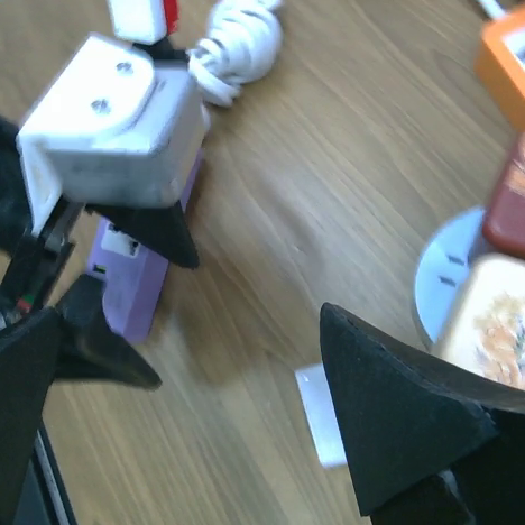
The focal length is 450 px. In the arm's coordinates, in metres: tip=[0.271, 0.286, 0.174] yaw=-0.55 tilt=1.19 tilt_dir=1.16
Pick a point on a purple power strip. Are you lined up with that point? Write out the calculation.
Purple power strip: pixel (132, 272)
Where the gripper would land if lowered vertically: (274, 353)
Gap right in the image ≈ -0.085 m
Gap up in the image ≈ 0.053 m
Image right, in the arm's axes = (cos(yaw), sin(yaw)) = (cos(-0.55), sin(-0.55)) = (0.853, -0.523)
Image up, in the arm's axes = (-sin(yaw), cos(yaw)) = (0.523, 0.853)
Move = gap right × image right + gap up × image up = -0.085 × (0.853, -0.523) + 0.053 × (0.523, 0.853) = (-0.045, 0.090) m
Target = tip + move = (0.271, 0.286) + (-0.045, 0.090) = (0.226, 0.376) m
Distance to move = √((-0.045)² + 0.090²) = 0.101 m
Lined up (within 0.02 m)? 0.101 ≥ 0.02, so no
